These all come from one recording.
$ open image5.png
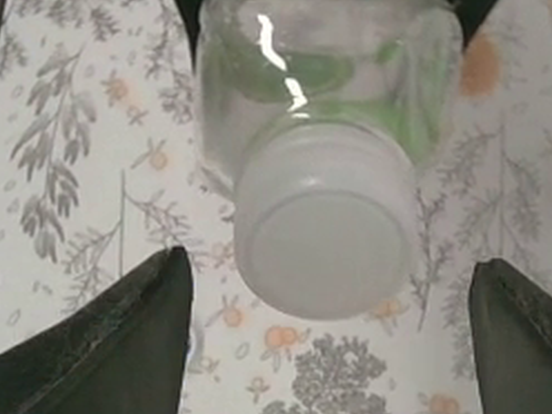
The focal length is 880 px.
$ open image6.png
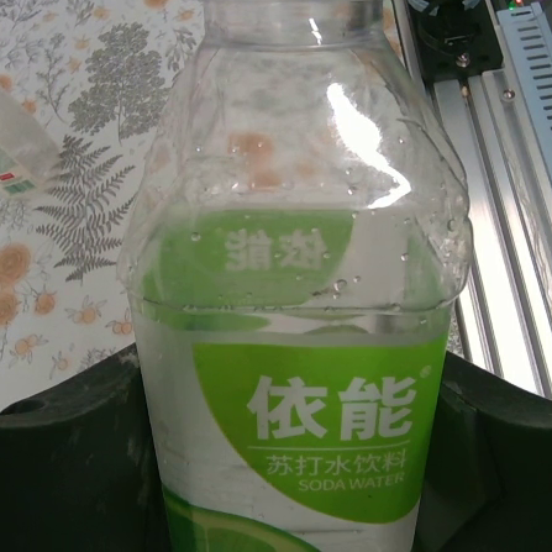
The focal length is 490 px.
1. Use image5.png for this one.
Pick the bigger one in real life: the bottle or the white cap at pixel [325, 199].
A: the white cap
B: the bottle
B
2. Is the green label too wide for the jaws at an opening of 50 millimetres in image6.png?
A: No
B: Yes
A
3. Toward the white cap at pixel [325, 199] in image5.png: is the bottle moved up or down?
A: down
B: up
A
